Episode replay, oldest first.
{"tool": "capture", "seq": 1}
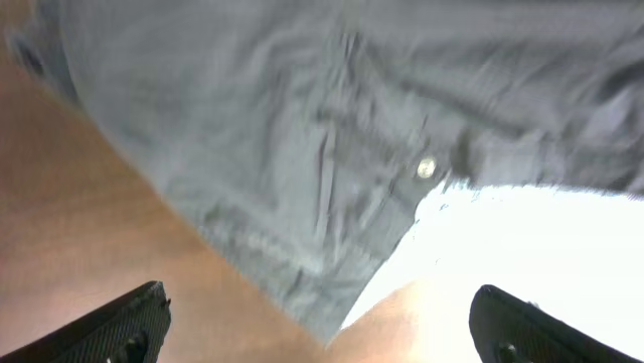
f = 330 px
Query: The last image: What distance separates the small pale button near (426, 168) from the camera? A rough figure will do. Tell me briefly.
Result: 331 millimetres or so.
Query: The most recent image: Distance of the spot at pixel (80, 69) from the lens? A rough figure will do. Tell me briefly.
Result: Looks like 343 millimetres.
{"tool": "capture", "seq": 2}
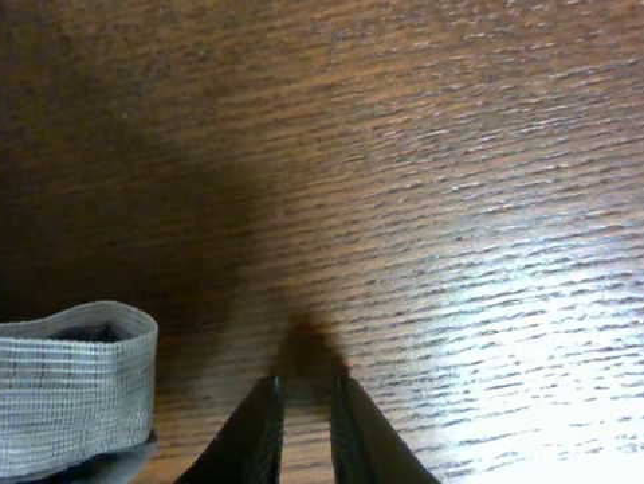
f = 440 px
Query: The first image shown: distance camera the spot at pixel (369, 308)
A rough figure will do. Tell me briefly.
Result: 349 millimetres, roughly.
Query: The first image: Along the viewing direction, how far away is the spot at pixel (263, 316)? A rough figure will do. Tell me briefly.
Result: 356 millimetres from the camera.
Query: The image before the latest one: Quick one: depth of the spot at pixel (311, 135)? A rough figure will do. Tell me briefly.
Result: Estimated at 335 millimetres.
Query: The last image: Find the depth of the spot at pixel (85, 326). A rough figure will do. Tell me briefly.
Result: Maybe 72 millimetres.
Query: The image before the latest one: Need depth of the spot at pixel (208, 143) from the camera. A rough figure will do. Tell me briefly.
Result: 342 millimetres, roughly.
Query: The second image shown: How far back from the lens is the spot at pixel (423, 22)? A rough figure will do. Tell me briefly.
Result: About 76 millimetres.
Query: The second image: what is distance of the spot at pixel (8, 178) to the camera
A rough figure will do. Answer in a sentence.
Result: The depth is 82 millimetres.
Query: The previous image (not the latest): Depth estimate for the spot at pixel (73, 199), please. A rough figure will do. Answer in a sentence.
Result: The depth is 354 millimetres.
